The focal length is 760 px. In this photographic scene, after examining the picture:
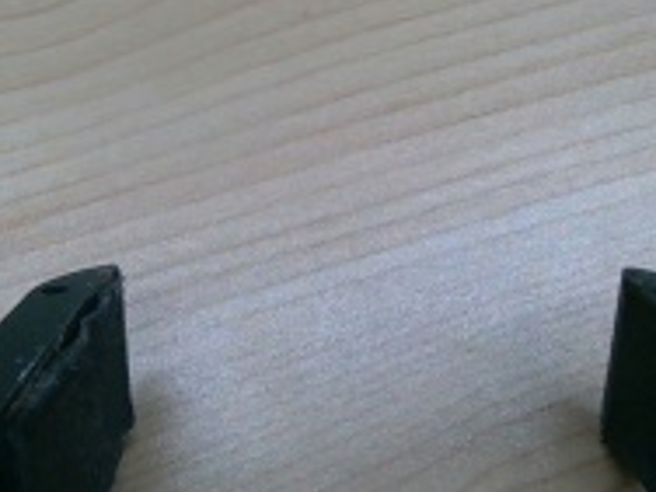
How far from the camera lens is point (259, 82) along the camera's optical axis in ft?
0.46

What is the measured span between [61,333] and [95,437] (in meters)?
0.01

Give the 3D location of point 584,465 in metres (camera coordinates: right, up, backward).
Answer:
(0.036, -0.031, -0.106)

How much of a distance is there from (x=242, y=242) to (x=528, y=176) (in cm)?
5.0

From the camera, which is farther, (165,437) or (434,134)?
(434,134)

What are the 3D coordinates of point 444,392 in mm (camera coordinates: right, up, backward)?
(17, -21, -111)

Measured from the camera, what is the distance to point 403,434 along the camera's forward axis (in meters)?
0.11

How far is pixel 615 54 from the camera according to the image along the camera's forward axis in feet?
0.48

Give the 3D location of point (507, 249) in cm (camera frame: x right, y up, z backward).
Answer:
(2.9, -0.1, -12.4)

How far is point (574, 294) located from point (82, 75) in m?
0.10

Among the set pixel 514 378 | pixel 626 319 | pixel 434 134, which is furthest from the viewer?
pixel 434 134

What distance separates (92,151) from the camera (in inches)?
5.13

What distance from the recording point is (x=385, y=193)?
0.13m

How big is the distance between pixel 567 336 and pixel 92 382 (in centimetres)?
7.2

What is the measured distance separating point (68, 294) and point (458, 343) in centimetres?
5.9

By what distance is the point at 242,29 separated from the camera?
0.482 ft

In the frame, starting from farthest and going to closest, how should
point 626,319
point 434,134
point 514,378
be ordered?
point 434,134, point 514,378, point 626,319

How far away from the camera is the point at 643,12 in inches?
6.04

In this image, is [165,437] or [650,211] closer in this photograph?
[165,437]

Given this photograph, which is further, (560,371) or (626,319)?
(560,371)

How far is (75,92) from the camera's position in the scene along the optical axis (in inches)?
5.40

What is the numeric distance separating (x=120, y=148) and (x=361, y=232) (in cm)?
4.5

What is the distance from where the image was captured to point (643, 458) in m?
0.09
